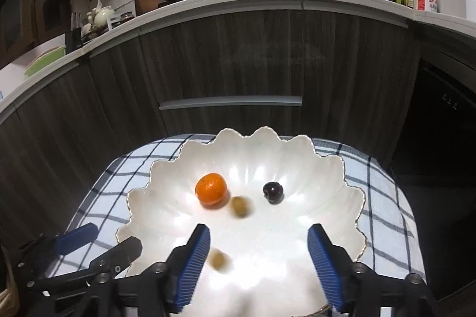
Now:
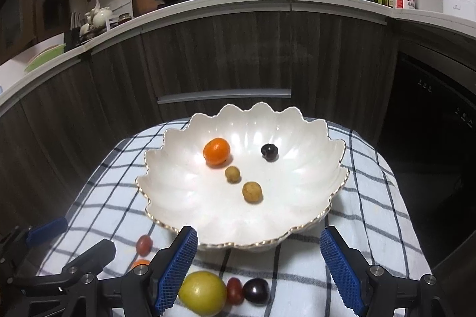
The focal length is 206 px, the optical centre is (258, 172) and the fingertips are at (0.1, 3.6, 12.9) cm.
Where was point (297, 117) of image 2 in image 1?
[307, 147]
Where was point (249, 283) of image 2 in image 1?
out of view
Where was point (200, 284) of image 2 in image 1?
out of view
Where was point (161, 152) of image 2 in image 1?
[148, 190]
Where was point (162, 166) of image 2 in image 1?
[149, 207]
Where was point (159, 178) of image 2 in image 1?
[145, 222]
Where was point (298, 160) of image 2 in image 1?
[306, 204]
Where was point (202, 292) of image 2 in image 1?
out of view
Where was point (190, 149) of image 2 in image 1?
[181, 184]
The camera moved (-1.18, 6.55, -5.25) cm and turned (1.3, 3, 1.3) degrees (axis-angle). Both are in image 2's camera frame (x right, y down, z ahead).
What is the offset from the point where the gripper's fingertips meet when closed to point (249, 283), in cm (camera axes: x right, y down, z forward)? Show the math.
In image 1: out of view, so can't triangulate
Estimated depth ≈ 18.0 cm
Right of the camera ≈ -0.9 cm
Down from the camera ≈ 10.8 cm
From the fingertips = (right, down, depth) - fingertips = (-0.9, 10.8, 18.0) - (0.1, 3.6, 12.9) = (-1.0, 7.2, 5.1) cm
Between the fingers? no
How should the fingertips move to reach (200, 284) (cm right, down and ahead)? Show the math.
In image 1: out of view, so can't triangulate
Estimated depth ≈ 15.8 cm
Right of the camera ≈ -5.2 cm
Down from the camera ≈ 10.0 cm
From the fingertips = (right, down, depth) - fingertips = (-5.2, 10.0, 15.8) - (0.1, 3.6, 12.9) = (-5.3, 6.4, 2.9) cm
Between the fingers? no
